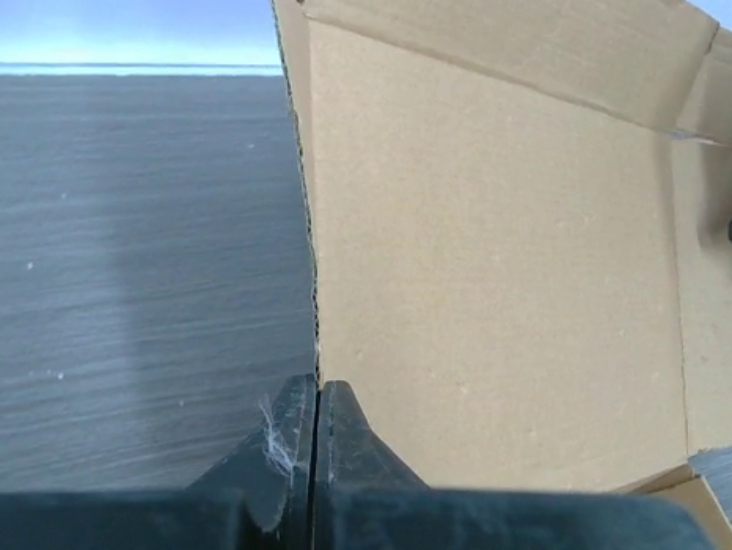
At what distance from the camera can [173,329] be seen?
13.77 inches

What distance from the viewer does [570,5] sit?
237 mm

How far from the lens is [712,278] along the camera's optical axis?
329 millimetres

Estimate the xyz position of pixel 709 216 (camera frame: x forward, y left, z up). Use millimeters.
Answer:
(332, -176, 30)

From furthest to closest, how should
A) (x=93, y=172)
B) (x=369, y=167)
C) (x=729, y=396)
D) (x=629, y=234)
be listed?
1. (x=93, y=172)
2. (x=729, y=396)
3. (x=629, y=234)
4. (x=369, y=167)

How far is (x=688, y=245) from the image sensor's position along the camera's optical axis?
321mm

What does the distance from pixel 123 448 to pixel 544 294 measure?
0.220 m

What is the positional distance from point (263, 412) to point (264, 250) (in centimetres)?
11.0

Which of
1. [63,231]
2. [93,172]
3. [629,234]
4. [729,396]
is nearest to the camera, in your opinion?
[629,234]

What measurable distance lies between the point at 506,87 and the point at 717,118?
14.3cm

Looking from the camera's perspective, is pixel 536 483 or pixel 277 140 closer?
pixel 536 483

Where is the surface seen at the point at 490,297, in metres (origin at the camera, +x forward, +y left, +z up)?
(0.238, -0.047, -0.009)

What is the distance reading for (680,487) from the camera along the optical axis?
0.322m

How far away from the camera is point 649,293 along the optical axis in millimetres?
299

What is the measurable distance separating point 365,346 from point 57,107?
1.048 feet

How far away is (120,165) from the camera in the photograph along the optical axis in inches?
15.66

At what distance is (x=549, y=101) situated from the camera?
10.33 inches

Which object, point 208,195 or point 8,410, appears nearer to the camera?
point 8,410

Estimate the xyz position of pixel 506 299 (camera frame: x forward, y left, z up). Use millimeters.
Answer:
(243, -54, -10)

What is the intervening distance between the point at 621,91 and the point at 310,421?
0.765 ft

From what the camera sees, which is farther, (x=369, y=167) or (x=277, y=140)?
(x=277, y=140)

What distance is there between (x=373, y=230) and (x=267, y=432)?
0.113 meters

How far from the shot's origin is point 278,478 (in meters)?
0.085
